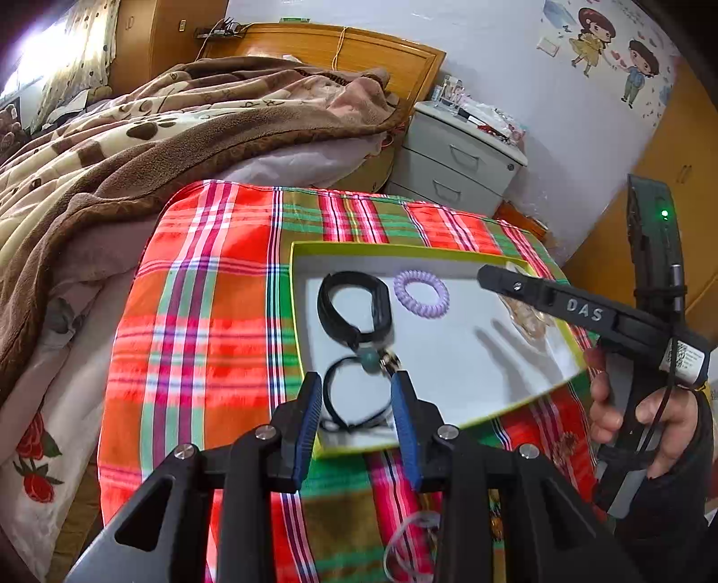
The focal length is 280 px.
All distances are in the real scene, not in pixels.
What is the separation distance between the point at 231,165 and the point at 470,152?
28.26 inches

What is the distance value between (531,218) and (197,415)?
52.37 inches

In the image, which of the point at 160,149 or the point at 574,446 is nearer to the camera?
the point at 574,446

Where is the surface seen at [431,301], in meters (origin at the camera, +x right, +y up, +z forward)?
(0.070, 0.006, 0.244)

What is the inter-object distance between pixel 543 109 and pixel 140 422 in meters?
1.528

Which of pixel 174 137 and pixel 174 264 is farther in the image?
pixel 174 137

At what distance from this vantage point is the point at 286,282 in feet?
0.711

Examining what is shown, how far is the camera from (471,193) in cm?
81.2

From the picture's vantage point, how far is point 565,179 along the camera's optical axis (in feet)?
3.060

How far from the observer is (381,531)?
0.404ft

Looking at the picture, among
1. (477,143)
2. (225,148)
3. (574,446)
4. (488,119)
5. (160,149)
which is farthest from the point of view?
(488,119)

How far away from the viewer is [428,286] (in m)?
0.254

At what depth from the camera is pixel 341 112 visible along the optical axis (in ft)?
2.026

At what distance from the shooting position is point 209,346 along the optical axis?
0.166m

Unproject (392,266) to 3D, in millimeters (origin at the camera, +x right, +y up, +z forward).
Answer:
(33, 37, 243)

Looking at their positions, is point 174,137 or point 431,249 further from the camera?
point 174,137

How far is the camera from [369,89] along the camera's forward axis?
2.116 feet

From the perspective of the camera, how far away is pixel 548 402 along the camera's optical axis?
21.1 cm

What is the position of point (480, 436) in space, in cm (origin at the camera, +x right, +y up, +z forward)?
(9.4, -9.6, 17.6)

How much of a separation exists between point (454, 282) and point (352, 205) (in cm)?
14.8

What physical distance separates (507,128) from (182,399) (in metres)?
1.167

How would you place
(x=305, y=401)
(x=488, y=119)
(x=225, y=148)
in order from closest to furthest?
(x=305, y=401), (x=225, y=148), (x=488, y=119)

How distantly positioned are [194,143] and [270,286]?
0.310 m
